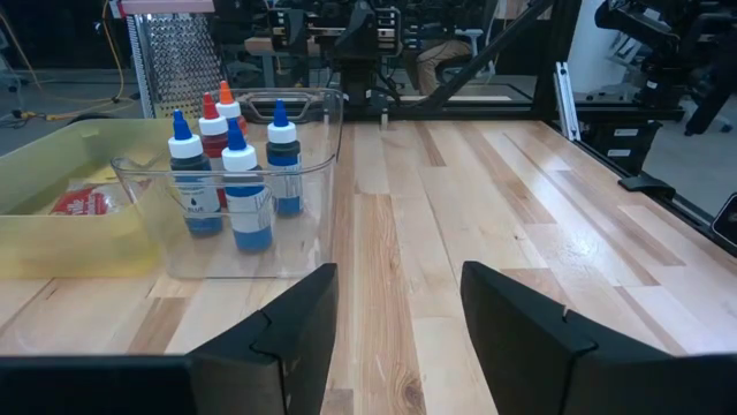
What's the distance to the spot at (690, 274) from the camera position (cm)? Leave out the unit.

34.0

Next: the spot at (554, 90) or the spot at (343, 175), which is closer to the camera?

spot at (343, 175)

Where along the depth axis is the spot at (147, 100), counting from the camera (cm)? Leave out the unit.

55.5

From where this photo was taken, how far away is the spot at (472, 309) (cm)? Leave out the unit.

9.7

